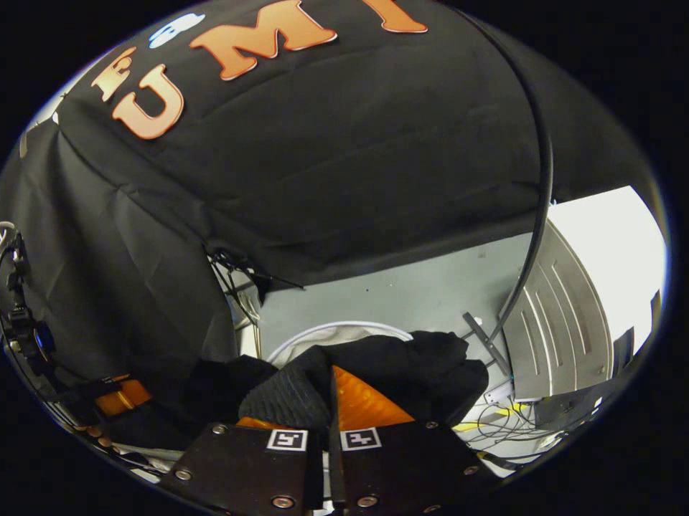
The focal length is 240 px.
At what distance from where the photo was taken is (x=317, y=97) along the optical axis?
54.8cm

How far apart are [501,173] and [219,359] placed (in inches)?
65.69

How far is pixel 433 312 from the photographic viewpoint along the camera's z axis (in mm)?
956

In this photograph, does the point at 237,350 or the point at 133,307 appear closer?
the point at 133,307

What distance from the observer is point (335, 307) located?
3.680 feet

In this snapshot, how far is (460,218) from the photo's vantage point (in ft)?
3.30

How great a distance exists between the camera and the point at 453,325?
0.88 m

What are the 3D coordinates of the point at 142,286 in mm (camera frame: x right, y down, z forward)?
(-853, 133, 689)

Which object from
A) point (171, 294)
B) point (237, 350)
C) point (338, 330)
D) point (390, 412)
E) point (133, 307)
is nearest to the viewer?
point (390, 412)

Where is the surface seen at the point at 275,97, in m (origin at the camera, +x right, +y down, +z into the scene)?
(-0.192, -0.577, 0.526)

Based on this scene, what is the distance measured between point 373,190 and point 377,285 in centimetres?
54.2

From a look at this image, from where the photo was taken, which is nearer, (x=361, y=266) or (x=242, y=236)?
(x=242, y=236)

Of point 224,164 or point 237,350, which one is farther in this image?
point 237,350

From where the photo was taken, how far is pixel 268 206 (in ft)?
2.82

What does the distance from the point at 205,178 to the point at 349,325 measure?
30.47 inches

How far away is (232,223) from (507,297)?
130.7cm

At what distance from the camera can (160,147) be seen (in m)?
0.55

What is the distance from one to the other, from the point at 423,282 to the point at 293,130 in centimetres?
93.4

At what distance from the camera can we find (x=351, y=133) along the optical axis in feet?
2.19

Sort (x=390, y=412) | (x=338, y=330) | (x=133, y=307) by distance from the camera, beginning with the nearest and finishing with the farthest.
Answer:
(x=390, y=412) < (x=338, y=330) < (x=133, y=307)

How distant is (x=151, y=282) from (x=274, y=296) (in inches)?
27.55

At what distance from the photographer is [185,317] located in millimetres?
827

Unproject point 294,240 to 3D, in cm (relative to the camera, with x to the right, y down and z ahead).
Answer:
(-22.3, -9.0, 101.0)
